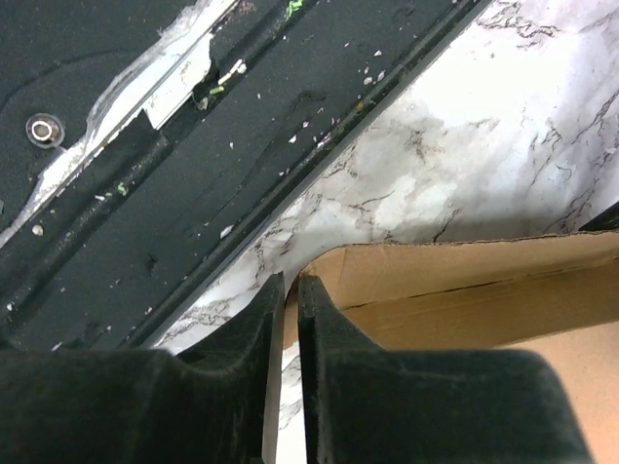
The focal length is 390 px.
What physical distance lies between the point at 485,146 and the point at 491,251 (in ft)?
0.16

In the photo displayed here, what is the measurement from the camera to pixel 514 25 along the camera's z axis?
0.17 m

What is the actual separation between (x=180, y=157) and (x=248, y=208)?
0.110 ft

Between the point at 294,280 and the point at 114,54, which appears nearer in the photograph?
the point at 114,54

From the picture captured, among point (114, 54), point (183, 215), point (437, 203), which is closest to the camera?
point (114, 54)

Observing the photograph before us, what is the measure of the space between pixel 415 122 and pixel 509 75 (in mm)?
49

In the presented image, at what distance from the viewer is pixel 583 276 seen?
7.27 inches

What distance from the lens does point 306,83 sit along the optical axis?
0.509ft

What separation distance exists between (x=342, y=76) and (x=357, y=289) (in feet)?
0.30

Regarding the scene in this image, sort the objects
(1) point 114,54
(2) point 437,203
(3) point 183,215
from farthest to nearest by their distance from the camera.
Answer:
(2) point 437,203 > (3) point 183,215 > (1) point 114,54

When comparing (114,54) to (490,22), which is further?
(490,22)

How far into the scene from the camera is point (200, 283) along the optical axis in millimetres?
166

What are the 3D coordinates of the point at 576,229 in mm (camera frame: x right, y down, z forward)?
(142, -1, 201)

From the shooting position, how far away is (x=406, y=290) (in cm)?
17.6

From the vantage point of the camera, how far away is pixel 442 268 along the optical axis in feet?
0.56

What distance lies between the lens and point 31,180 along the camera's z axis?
0.459 feet

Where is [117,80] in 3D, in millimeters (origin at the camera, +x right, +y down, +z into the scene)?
(-69, -55, 138)

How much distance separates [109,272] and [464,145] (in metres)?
0.16

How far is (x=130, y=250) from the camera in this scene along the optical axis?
156 mm

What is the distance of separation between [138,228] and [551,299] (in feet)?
0.59

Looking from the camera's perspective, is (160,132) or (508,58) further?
(508,58)

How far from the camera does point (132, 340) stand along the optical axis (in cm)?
16.6

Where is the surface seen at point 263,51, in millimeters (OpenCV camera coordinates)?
(-18, -70, 149)
